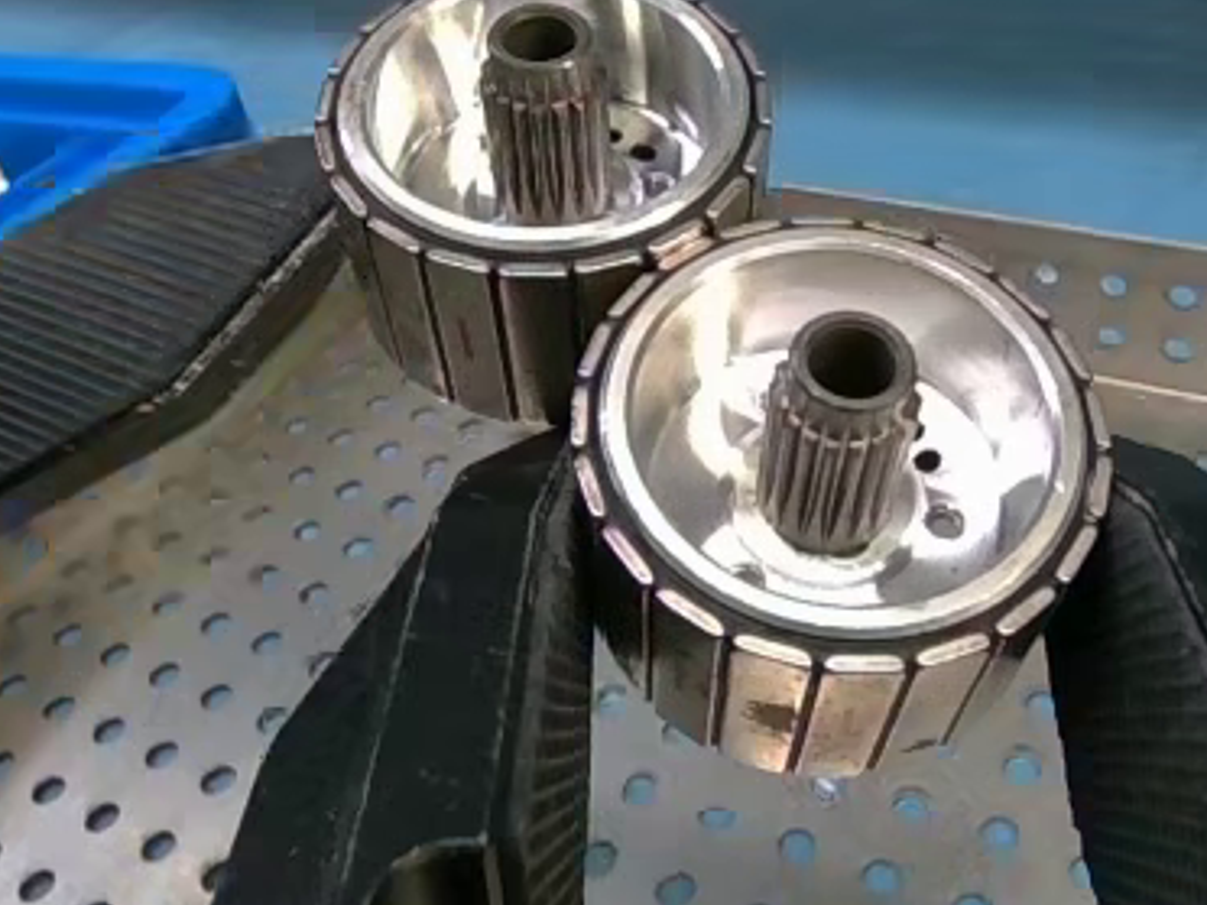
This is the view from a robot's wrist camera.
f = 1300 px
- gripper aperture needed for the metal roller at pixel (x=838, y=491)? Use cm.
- 3.4 cm
